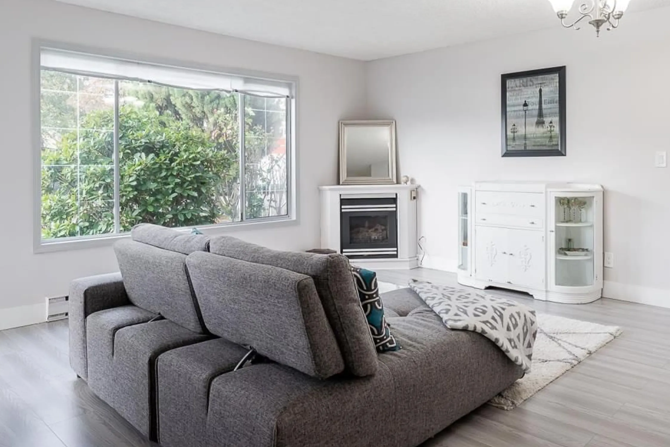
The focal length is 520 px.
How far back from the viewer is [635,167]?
4238mm

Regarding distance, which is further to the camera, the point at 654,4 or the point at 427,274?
the point at 427,274

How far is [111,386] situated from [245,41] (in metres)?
3.75

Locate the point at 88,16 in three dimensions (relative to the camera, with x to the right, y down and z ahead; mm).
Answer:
(-2019, -1721, 4297)

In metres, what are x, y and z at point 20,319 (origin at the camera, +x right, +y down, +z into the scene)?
(-2.31, 0.68, 4.19)

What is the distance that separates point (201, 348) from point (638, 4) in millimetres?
4099

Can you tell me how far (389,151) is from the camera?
244 inches

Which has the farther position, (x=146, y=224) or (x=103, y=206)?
(x=103, y=206)

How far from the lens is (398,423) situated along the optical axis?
2.09 metres

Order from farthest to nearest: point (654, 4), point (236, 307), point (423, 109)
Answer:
1. point (423, 109)
2. point (654, 4)
3. point (236, 307)

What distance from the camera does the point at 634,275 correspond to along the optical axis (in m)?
4.34

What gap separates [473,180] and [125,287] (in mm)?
3628

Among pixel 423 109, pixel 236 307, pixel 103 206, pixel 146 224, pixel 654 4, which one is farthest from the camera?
pixel 423 109

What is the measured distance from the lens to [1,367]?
3.35m

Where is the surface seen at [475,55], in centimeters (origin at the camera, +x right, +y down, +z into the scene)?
(151, -179, 527)

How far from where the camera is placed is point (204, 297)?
2.30 meters

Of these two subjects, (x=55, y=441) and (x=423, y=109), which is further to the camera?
(x=423, y=109)

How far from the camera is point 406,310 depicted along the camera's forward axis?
285cm

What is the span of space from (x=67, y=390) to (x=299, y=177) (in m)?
3.36

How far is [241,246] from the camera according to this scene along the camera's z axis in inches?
88.0

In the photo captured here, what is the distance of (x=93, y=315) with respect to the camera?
2.90 meters

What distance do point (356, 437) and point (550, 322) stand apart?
242 centimetres

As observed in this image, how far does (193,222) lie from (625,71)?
4.24 m
